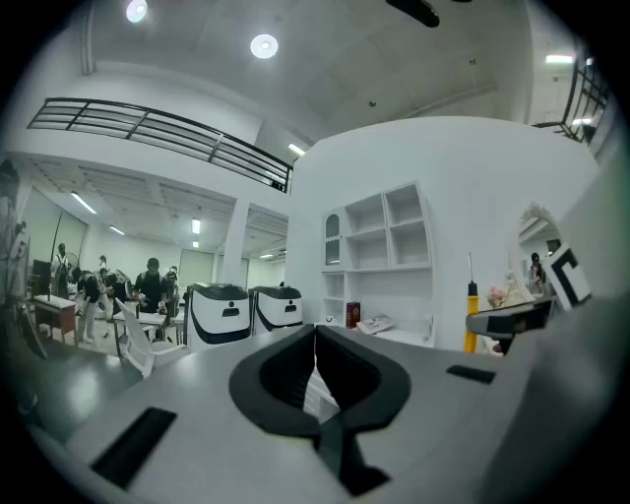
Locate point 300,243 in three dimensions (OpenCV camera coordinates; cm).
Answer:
(-21.8, -12.4, 244.2)

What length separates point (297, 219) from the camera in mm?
2647

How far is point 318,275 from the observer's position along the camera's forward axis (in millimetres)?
2004

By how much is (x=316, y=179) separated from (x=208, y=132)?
2.381 metres

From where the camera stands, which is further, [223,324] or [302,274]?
[302,274]

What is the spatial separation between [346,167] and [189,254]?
6935mm

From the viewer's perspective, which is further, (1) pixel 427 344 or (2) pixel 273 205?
(2) pixel 273 205

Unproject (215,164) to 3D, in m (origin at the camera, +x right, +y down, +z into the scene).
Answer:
(-1.607, -1.407, 1.960)

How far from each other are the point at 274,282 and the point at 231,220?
15.530 ft

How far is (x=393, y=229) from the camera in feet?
3.707

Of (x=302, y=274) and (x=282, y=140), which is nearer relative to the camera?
(x=302, y=274)

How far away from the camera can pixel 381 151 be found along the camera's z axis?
152.1 cm

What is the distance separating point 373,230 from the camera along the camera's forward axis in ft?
4.004

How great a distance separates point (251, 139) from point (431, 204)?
12.482ft

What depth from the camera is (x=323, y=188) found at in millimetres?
2241

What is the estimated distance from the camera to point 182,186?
174.7 centimetres

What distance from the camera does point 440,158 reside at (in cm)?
100.6

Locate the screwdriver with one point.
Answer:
[472,302]
